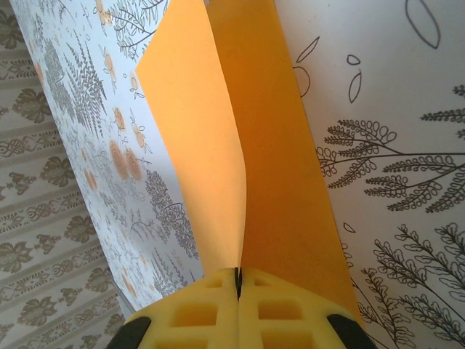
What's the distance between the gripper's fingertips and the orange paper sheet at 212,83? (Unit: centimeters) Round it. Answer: The gap is 7 cm.
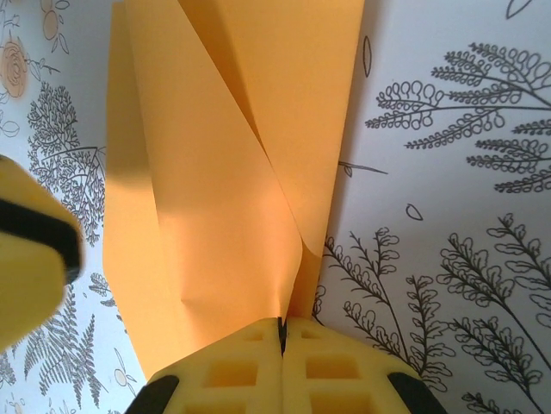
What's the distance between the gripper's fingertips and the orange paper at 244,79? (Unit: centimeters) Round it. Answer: The gap is 7 cm.
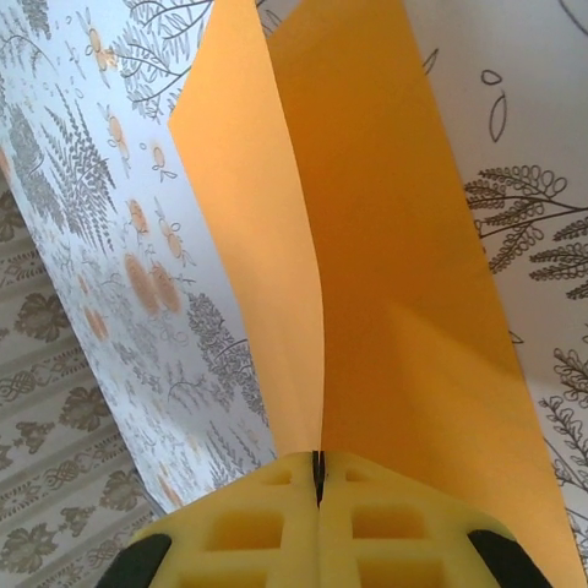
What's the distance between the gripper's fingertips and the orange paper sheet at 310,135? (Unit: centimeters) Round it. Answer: The gap is 8 cm.
